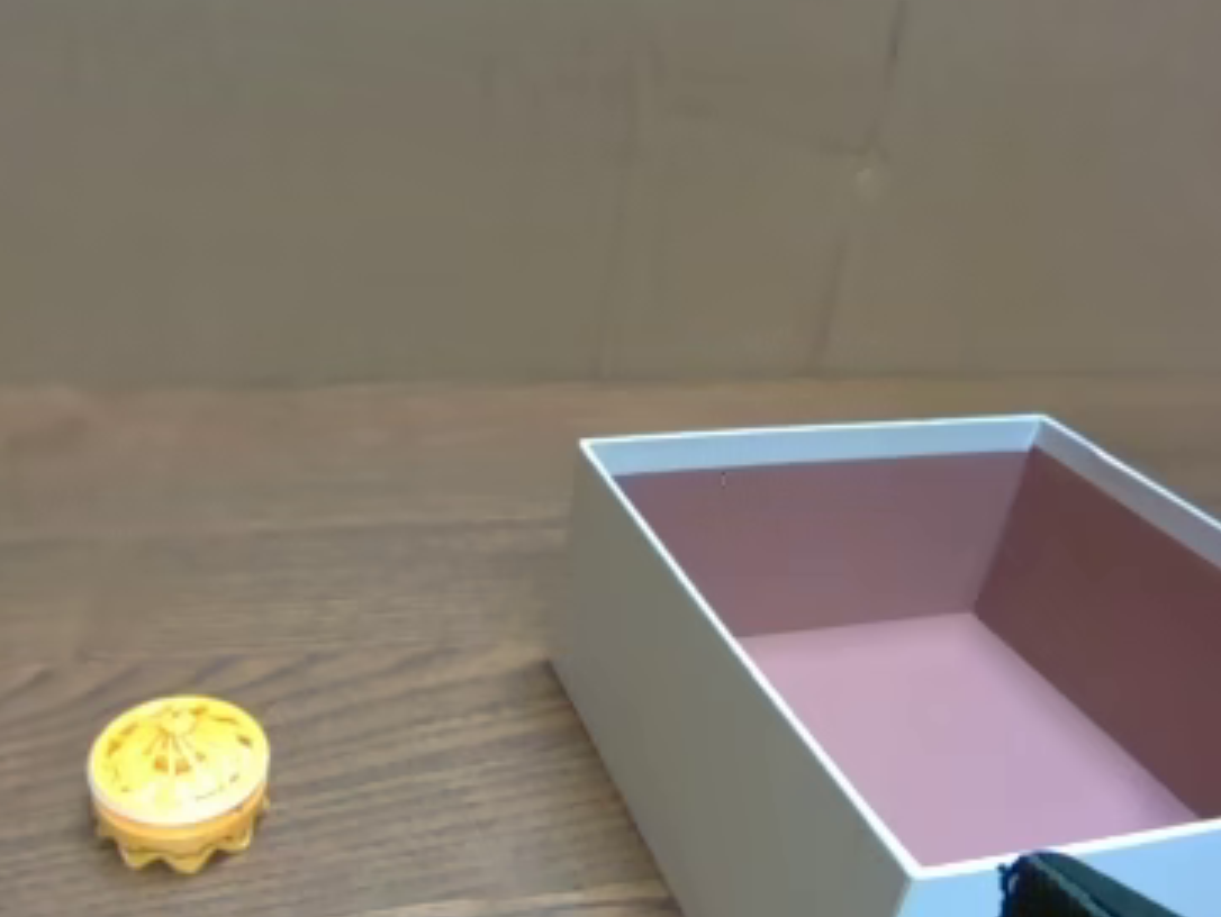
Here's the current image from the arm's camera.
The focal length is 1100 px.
(1) What would you say the width of the yellow round toy is? Use m. A rough figure will do. Just the number.
Solution: 0.05
(2) Estimate how far from the lens the yellow round toy is. Use m. A rough figure will do. Just the number.
Solution: 0.31
